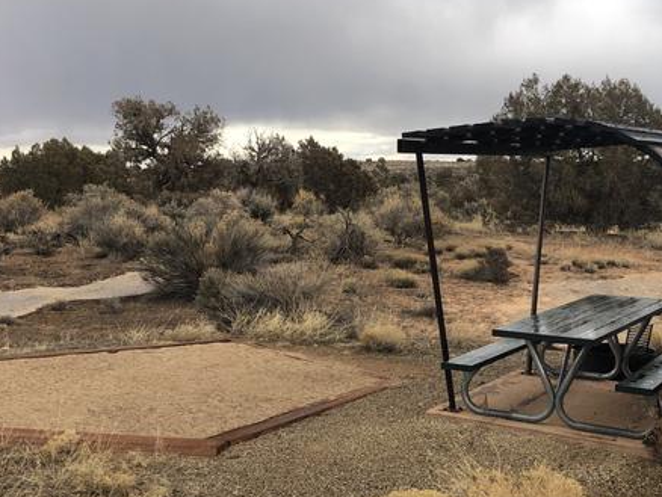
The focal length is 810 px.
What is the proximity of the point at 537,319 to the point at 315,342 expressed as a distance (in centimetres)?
363

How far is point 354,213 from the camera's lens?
23.2 m

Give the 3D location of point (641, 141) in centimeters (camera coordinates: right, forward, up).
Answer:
(166, 431, 57)

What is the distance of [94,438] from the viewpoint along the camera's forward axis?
5253mm

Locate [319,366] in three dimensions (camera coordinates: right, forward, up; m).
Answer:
(-0.11, 7.88, -1.15)

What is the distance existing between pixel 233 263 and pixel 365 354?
4859 millimetres

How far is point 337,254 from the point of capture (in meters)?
17.0

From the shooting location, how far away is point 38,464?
4.67 metres

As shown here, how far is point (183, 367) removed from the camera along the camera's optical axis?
7.53 metres

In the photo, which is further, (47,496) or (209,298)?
(209,298)

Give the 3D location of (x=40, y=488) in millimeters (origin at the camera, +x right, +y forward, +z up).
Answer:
(-1533, 4295, -1267)

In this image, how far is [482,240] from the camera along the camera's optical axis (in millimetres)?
21823

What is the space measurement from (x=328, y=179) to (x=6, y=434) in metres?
23.3

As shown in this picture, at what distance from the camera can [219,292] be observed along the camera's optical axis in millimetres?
11140

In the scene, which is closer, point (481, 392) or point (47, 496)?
point (47, 496)

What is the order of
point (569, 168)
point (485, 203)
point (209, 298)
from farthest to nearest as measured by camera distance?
point (485, 203), point (569, 168), point (209, 298)

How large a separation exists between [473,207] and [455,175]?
1627 cm

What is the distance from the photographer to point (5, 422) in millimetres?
5707

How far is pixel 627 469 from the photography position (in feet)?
15.0

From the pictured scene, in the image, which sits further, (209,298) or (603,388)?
(209,298)

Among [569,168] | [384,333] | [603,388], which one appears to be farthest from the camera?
[569,168]

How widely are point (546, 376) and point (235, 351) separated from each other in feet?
12.4

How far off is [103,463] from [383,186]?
34620 mm
